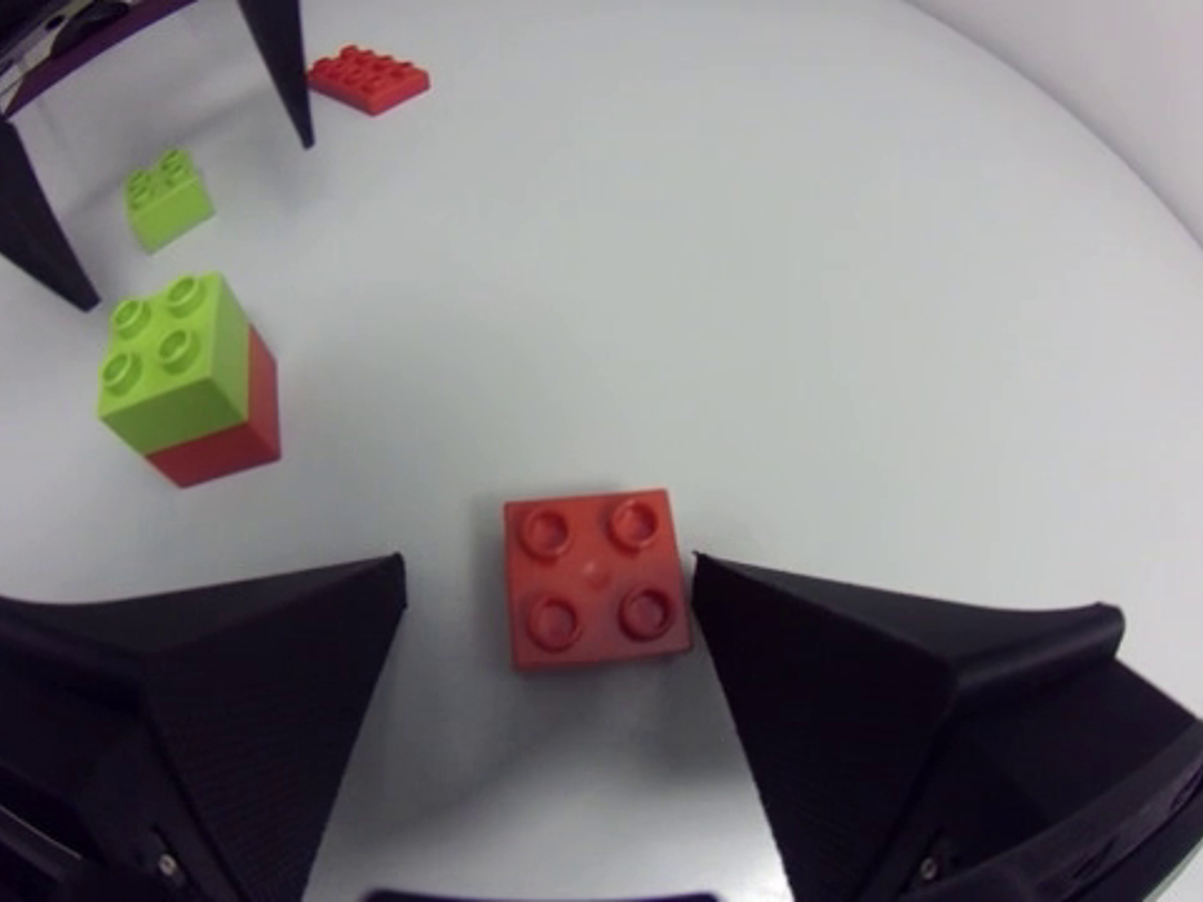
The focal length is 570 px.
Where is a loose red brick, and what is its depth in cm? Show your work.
Position in the image: (597, 577)
Edge pixels: (506, 588), (683, 570)
Size in pixels = sqrt((683 - 506)**2 + (588 - 570)**2) = 178 px
Actual size ~ 3.2 cm
Depth = focal length * actual size / size in pixels = 570 * 3.2 / 178 = 10.2 cm
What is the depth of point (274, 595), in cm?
7.2
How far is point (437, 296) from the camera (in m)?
0.157
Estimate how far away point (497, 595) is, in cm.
11.7
